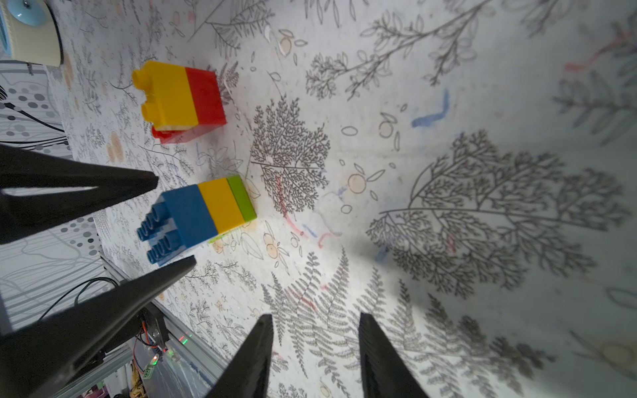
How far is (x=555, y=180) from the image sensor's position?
0.066 m

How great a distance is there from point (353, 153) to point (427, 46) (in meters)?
0.044

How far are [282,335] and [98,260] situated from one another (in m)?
0.724

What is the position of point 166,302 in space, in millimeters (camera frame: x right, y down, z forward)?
(-225, 147, 338)

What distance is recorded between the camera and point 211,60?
145 mm

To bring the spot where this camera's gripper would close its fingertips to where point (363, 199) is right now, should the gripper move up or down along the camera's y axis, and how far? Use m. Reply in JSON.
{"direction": "up", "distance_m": 0.050}

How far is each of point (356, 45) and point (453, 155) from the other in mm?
56

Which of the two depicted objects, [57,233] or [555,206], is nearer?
[555,206]

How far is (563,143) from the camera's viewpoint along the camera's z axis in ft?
0.209

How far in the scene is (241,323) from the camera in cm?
20.9

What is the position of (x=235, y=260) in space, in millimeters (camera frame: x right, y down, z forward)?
(-68, 49, 188)

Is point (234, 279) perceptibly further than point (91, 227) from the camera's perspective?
No

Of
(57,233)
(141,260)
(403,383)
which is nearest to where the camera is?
(403,383)

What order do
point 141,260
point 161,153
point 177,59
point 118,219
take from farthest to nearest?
point 118,219 → point 141,260 → point 161,153 → point 177,59

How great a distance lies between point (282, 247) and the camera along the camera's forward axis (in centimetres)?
14.7

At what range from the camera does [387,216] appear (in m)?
0.100

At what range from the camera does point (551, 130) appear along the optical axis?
0.064m

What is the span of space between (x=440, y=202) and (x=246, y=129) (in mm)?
115

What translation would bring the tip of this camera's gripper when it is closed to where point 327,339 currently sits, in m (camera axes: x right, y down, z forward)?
(0.007, 0.034, 0.048)

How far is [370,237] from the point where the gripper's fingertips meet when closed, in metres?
0.044

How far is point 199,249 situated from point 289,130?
0.166 m

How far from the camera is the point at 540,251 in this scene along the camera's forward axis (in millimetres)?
72

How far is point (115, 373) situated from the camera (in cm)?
71.1

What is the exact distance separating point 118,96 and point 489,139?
354mm

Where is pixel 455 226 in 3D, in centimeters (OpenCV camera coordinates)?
(5.3, 1.0, 8.5)

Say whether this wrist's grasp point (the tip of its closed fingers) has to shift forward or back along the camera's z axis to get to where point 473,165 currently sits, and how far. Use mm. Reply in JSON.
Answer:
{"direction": "back", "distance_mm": 18}

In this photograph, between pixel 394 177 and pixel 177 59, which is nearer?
pixel 394 177
